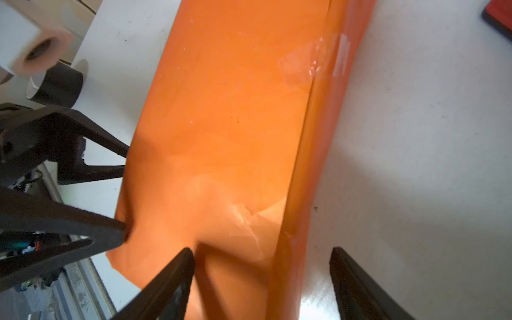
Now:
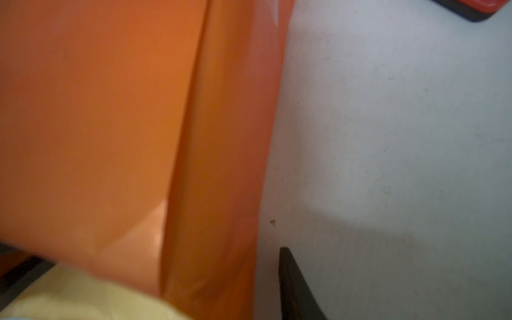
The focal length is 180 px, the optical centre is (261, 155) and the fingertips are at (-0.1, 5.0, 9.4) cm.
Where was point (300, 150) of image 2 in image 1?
[347, 161]
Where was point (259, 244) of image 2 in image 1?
[309, 225]
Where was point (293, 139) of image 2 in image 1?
[343, 151]
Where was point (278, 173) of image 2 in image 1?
[326, 174]
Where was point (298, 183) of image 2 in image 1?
[340, 185]
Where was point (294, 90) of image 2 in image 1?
[352, 111]
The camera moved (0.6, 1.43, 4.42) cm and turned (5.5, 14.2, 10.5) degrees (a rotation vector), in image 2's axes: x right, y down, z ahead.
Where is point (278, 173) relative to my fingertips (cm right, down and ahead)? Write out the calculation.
Match in image 1: (326, 174)
Lens distortion: small
Without the rotation = (326, 174) rotated by (-5.5, -14.2, -10.5) degrees = (283, 182)
Disparity in y = 182 - 173 = 9 px, too small to triangulate
Estimated depth ≈ 11.0 cm
Right of the camera = (x - centre x) · depth / focal length = (278 - 261) · 11.0 / 180 = 1.0 cm
Down from the camera = (y - centre y) · depth / focal length = (173 - 155) · 11.0 / 180 = 1.1 cm
Offset = (right, down, depth) - fingertips = (1.0, 1.1, 11.0) - (-0.1, 5.0, 9.4) = (1.1, -3.9, 1.6) cm
Between the fingers? no
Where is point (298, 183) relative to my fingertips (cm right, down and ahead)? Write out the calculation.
Match in image 1: (340, 185)
Lens distortion: small, but non-square pixels can throw off triangulation
Estimated depth ≈ 10.7 cm
Right of the camera ≈ 2.1 cm
Down from the camera ≈ 1.5 cm
Offset = (right, down, depth) - fingertips = (2.1, 1.5, 10.7) - (-0.1, 5.0, 9.4) = (2.2, -3.5, 1.3) cm
Between the fingers? no
